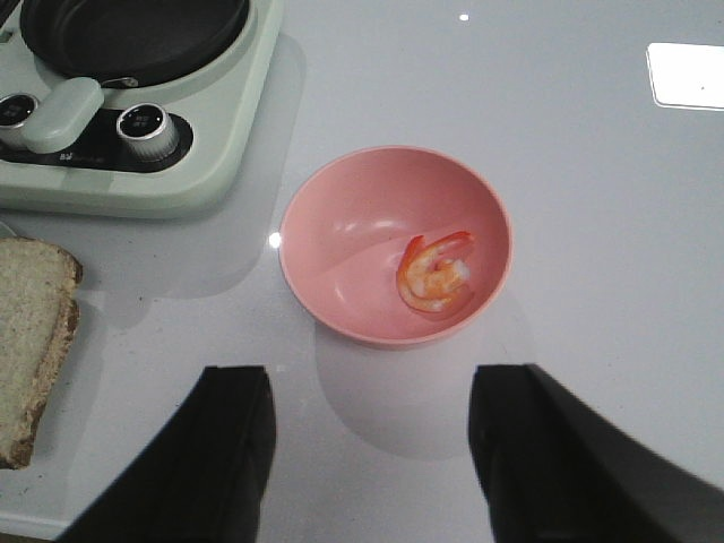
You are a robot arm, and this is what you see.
[INFO] sensor-to-point <563, 434> distance: 9 centimeters
[INFO] depth at point <247, 268>: 38 centimeters
[INFO] farther item, point <403, 58> vs point <291, 434>: point <403, 58>
[INFO] camera-to-point <125, 363> distance: 35 centimeters
[INFO] point <137, 315> observed depth: 37 centimeters
